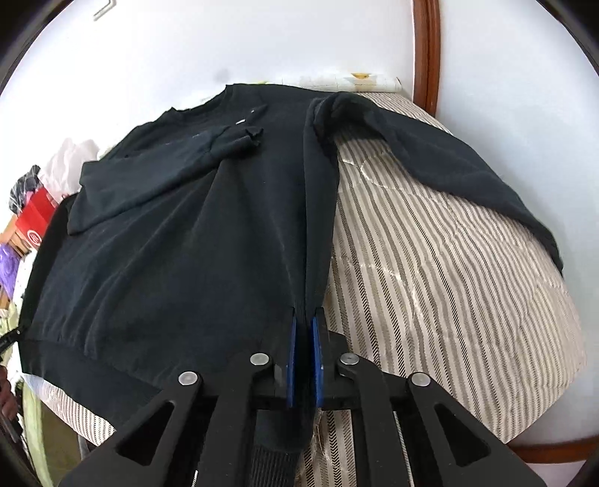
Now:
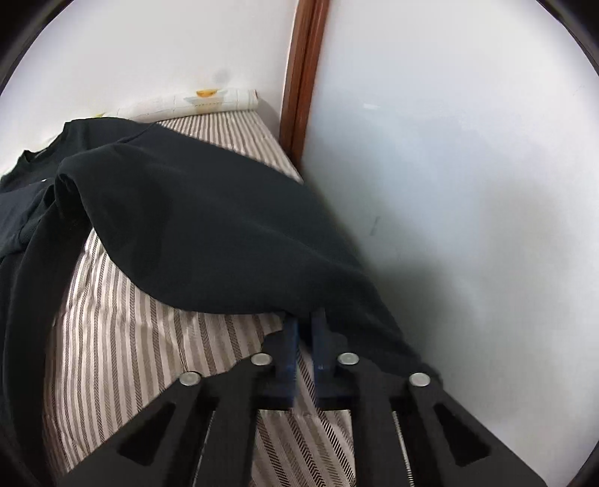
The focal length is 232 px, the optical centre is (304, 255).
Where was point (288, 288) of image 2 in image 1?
[484, 181]
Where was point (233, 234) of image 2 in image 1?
[450, 158]
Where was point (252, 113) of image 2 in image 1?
[400, 95]
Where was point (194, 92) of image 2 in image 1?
[350, 74]
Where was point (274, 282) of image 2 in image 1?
[478, 179]
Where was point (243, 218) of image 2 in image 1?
[450, 153]
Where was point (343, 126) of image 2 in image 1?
[467, 111]
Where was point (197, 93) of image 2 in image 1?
[353, 74]
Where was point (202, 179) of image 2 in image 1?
[413, 131]
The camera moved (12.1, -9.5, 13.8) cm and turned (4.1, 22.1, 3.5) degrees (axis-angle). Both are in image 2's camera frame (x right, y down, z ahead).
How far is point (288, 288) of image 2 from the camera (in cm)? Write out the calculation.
Match in image 1: (484, 181)
Lens distortion: too large to triangulate
Depth by eye: about 12.5 cm
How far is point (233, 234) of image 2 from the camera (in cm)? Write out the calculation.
Match in image 1: (450, 158)
Lens distortion: too large to triangulate
Depth by eye: about 14.7 cm
